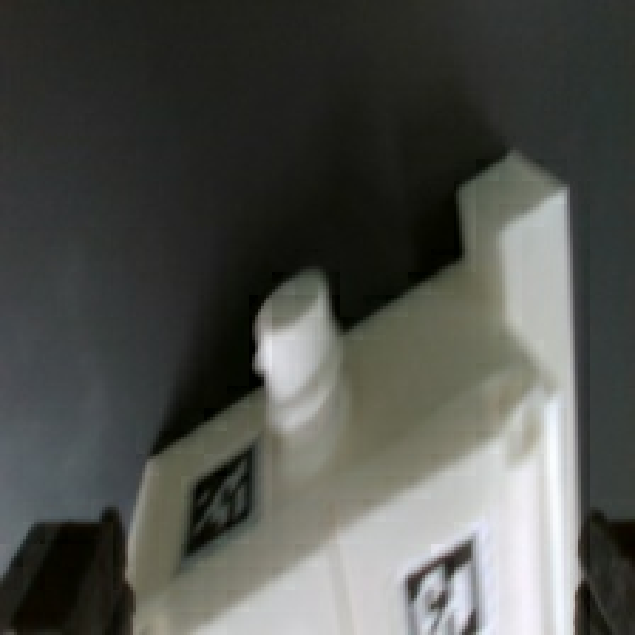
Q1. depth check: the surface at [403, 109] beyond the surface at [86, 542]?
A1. yep

